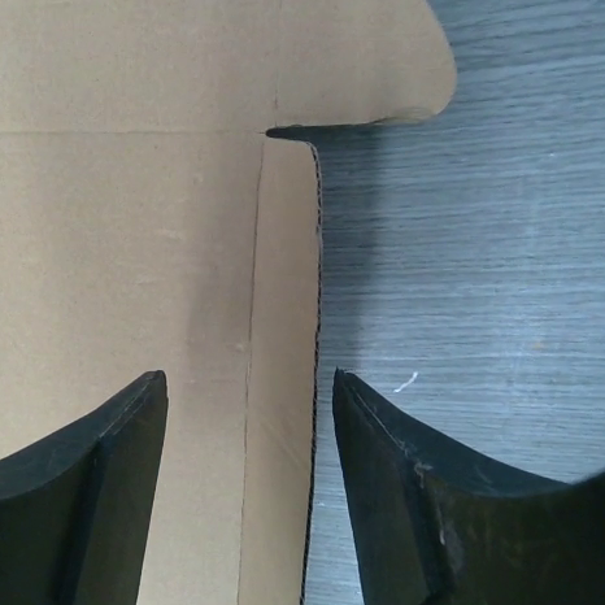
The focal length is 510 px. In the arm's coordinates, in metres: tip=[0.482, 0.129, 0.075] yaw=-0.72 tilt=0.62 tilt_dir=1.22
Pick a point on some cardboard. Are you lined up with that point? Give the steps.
Cardboard: at (79, 217)
Spot straight below the gripper: (281, 322)
Gap right in the picture ≈ -0.085 m
Gap up in the picture ≈ 0.039 m
Picture right, in the arm's axes = (cos(yaw), sin(yaw)) = (cos(-0.72), sin(-0.72)) = (0.752, -0.659)
Picture up, in the arm's axes = (-sin(yaw), cos(yaw)) = (0.659, 0.752)
Move = gap right × picture right + gap up × picture up = -0.085 × (0.752, -0.659) + 0.039 × (0.659, 0.752) = (-0.038, 0.085) m
New position = tip + move = (0.482, 0.129) + (-0.038, 0.085) = (0.444, 0.214) m
Distance to move = √((-0.038)² + 0.085²) = 0.093 m
Lined up (within 0.02 m)? 0.093 ≥ 0.02, so no
